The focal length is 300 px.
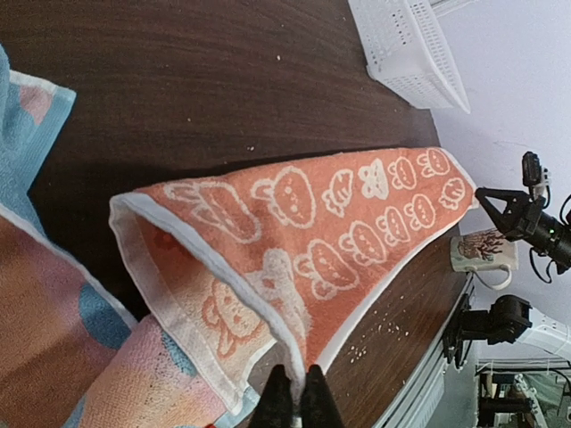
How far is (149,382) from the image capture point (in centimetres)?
10.3

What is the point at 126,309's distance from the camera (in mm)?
135

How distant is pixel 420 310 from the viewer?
16.09 inches

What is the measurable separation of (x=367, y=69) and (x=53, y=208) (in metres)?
0.433

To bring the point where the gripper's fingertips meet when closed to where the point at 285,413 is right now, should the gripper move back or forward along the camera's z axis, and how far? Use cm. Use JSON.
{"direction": "back", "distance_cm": 2.4}

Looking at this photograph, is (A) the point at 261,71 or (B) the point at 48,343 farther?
(A) the point at 261,71

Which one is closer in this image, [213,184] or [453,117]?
[213,184]

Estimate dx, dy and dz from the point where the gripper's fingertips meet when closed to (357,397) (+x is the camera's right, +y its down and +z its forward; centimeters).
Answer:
(6.6, 12.8, 17.9)

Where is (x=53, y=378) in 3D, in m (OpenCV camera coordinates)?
(-0.120, 0.078, 0.103)

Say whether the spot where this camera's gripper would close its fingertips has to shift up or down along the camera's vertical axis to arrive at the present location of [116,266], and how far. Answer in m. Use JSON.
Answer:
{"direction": "up", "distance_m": 0.030}

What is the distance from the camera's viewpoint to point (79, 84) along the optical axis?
0.133 meters

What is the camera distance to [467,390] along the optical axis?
59.4cm

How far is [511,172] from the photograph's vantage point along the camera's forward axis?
0.580m

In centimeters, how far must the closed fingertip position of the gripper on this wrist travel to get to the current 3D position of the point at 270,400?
2.5

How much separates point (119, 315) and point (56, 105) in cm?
11.9

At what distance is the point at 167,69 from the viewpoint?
177 millimetres

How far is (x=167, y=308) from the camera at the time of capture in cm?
12.3

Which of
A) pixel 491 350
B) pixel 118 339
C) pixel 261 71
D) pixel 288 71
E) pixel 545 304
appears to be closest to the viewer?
pixel 118 339

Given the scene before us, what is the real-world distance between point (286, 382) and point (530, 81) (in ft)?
2.602

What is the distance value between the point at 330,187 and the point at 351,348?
0.517 ft

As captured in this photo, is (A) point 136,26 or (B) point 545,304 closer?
(A) point 136,26

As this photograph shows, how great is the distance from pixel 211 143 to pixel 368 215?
0.169 metres

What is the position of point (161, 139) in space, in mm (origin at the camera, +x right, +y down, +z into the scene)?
(-82, -52, 170)

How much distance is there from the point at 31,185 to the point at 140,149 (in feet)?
0.225

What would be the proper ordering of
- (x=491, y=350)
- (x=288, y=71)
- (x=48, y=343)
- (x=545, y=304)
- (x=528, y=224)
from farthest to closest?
1. (x=491, y=350)
2. (x=545, y=304)
3. (x=528, y=224)
4. (x=288, y=71)
5. (x=48, y=343)

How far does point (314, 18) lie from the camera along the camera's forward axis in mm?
327

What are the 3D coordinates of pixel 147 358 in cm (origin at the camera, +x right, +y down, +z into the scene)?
(-6.2, 5.8, 10.9)
